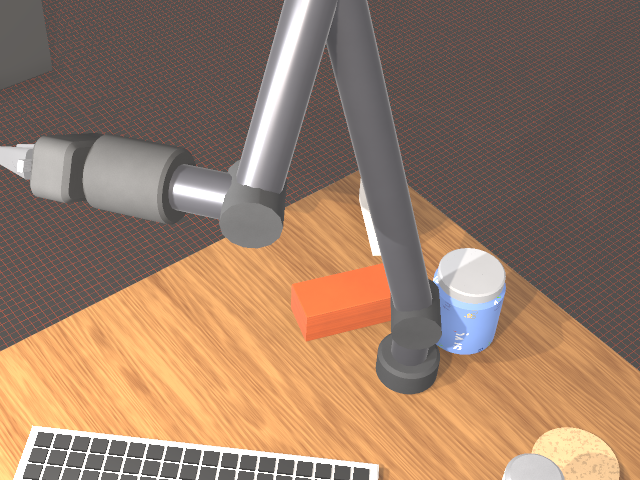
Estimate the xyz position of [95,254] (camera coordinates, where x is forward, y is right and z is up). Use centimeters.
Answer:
(220.5, -47.6, -3.1)

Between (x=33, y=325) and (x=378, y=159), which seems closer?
(x=378, y=159)

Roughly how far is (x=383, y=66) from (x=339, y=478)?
1844 mm

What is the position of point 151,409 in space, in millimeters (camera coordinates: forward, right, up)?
(1106, -179, -180)

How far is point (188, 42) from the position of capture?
2.777m

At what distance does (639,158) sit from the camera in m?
2.515

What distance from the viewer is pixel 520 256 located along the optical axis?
88.91 inches

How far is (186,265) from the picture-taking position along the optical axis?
1258mm

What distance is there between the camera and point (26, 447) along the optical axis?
1049 millimetres

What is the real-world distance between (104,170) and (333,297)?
0.377m

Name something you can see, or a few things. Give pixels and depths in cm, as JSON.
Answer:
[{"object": "box", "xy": [341, 302], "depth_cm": 116.9}]

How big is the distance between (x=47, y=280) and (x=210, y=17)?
103.6 centimetres

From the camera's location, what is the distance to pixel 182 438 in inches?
42.60

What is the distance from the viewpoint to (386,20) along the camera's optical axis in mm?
2896

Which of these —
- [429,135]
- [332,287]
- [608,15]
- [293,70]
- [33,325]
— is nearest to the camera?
[293,70]

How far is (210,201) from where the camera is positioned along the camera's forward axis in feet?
2.822

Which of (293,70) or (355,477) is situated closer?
(293,70)

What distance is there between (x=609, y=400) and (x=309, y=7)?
0.595 m
